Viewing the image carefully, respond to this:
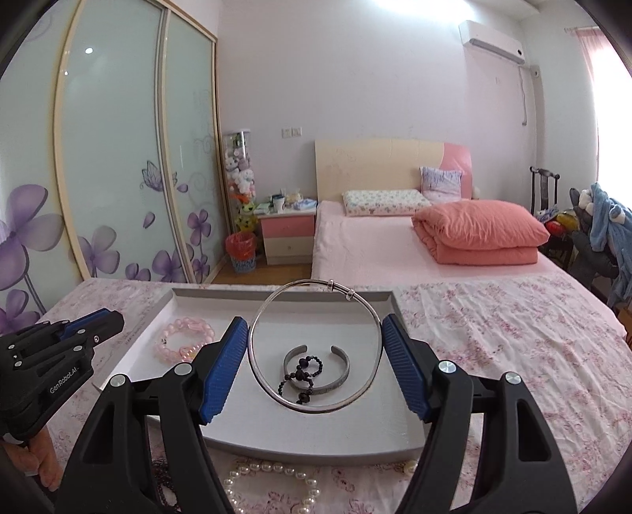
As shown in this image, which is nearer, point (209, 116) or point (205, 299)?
point (205, 299)

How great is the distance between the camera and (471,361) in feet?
0.700

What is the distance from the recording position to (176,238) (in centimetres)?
143.6

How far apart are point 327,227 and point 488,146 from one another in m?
1.936

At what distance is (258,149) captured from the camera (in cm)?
200.6

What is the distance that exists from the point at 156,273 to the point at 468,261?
167.5 cm

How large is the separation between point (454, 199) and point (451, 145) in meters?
0.568

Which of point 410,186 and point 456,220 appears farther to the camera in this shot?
point 410,186

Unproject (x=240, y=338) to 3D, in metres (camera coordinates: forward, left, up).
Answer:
(0.104, 0.034, -0.038)

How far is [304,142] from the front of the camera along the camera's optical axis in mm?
1973

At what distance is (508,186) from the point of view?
1.961 m

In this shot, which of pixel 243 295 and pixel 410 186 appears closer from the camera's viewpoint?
pixel 243 295

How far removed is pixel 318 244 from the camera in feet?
4.366

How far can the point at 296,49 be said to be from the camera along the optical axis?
1.592 m

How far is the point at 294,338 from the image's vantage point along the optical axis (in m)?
0.277

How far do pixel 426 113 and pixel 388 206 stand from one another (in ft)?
3.530

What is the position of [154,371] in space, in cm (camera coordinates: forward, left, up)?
(21.8, 18.9, -13.5)
